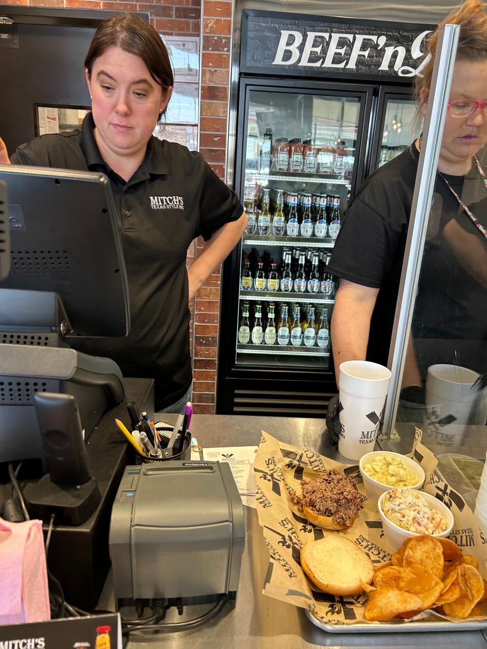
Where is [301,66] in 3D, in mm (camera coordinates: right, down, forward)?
(293, -1303, 2529)

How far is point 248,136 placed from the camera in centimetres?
292

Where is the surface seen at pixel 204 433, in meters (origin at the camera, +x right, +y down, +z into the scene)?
(-0.10, 0.28, 1.30)

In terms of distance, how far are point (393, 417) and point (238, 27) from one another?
7.08ft

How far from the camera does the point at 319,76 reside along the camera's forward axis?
2.55m

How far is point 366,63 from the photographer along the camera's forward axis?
101 inches

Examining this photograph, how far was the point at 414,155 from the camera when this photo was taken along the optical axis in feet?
4.92

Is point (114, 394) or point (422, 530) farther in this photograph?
point (114, 394)

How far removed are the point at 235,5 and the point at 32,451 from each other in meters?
2.51

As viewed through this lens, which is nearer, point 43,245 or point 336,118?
point 43,245

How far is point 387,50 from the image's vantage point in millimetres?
2555

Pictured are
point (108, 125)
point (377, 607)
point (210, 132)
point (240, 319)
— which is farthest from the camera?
point (240, 319)

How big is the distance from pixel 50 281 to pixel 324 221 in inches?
93.2

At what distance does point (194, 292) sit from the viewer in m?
1.97

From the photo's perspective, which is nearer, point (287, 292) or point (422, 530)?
point (422, 530)

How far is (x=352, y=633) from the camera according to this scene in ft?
2.41

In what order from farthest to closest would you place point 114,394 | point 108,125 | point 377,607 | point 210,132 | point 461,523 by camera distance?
point 210,132, point 108,125, point 114,394, point 461,523, point 377,607

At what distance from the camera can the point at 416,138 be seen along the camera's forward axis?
1.54 meters

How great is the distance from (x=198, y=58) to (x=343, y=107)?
88cm

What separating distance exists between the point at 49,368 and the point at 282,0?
98.2 inches

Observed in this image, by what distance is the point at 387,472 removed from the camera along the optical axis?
3.36 ft

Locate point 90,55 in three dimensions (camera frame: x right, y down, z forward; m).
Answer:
(-0.45, -0.78, 1.46)

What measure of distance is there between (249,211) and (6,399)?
2358mm
